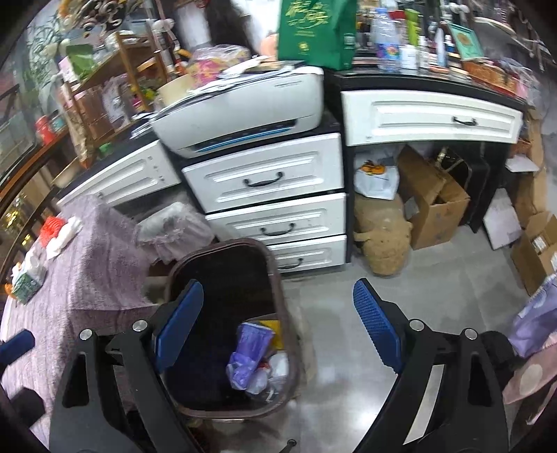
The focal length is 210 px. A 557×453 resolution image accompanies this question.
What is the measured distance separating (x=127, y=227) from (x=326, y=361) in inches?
28.65

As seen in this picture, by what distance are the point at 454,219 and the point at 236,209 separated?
2.962 ft

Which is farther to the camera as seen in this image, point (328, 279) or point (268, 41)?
point (328, 279)

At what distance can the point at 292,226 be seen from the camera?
68.5 cm

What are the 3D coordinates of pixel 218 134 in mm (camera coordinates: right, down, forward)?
(-141, -212, 455)

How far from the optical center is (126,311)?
22.6cm

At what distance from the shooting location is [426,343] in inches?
2.26

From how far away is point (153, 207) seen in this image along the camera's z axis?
72.2 centimetres

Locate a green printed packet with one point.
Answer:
[25, 283]

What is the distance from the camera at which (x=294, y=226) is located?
68.6cm

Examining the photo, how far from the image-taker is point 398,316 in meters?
0.08

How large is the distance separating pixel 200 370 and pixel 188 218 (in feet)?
1.51

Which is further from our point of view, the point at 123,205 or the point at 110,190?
the point at 123,205

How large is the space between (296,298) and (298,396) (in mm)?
401

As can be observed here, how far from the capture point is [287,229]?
0.69 m

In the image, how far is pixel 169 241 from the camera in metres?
0.69

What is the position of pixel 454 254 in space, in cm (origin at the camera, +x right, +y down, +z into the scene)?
(84.0, 13.8, 76.8)

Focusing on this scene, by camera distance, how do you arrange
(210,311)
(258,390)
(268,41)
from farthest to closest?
(268,41) → (210,311) → (258,390)
